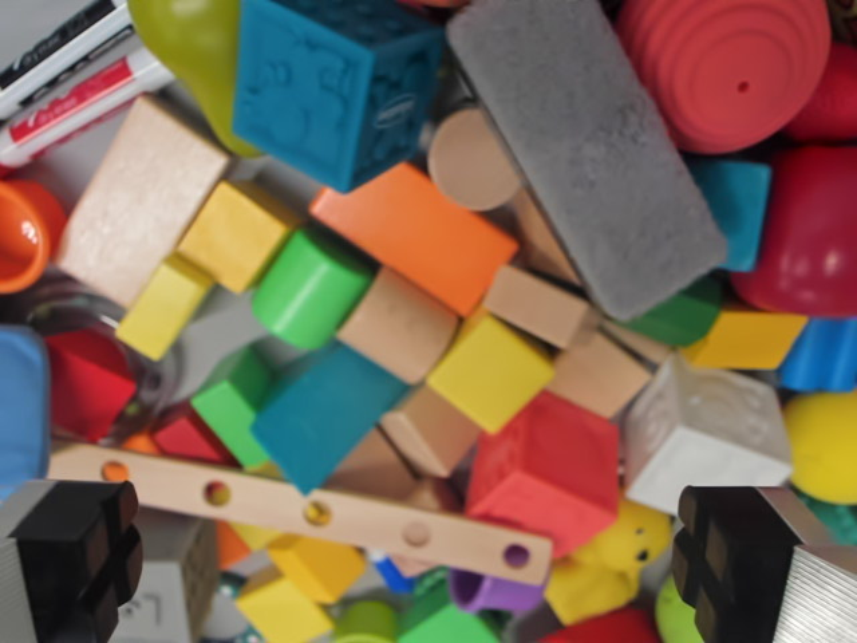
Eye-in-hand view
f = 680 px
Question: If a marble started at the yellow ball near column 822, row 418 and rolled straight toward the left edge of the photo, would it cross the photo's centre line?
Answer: Yes

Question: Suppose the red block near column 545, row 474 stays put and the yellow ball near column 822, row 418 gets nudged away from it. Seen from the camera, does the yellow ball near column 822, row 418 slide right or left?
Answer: Right

